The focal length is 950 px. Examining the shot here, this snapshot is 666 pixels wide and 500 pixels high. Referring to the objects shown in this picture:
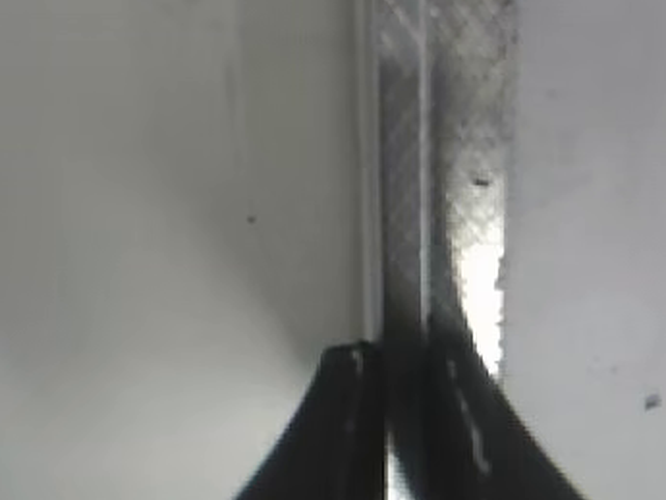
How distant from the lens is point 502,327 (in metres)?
0.122

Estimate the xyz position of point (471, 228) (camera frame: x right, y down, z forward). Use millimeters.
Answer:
(17, -3, 115)

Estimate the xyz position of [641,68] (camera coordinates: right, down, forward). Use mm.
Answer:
(36, -21, 109)

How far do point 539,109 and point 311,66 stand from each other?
2.7cm

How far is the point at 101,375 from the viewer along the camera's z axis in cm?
12.3

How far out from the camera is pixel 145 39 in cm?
10.6

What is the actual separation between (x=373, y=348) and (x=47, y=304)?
4.0cm

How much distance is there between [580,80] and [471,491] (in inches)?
1.97

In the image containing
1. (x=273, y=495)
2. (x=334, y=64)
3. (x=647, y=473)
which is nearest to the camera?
(x=273, y=495)

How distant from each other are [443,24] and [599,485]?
0.070m

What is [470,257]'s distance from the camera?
0.117 meters

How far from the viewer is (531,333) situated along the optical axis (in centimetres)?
12.3

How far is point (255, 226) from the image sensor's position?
117 millimetres

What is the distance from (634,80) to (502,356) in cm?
3.9

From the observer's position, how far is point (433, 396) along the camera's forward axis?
10.4 centimetres

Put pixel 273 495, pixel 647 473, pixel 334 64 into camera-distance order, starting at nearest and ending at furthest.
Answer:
pixel 273 495 → pixel 334 64 → pixel 647 473

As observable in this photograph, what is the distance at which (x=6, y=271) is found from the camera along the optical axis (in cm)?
11.5

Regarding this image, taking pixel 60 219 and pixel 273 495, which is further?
pixel 60 219

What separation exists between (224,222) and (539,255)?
1.54 inches

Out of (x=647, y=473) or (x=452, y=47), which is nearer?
(x=452, y=47)

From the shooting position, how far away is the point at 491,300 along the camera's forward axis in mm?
120

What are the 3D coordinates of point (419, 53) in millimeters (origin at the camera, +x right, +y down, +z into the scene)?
(10, -22, 105)

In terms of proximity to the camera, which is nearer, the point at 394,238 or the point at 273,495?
the point at 273,495
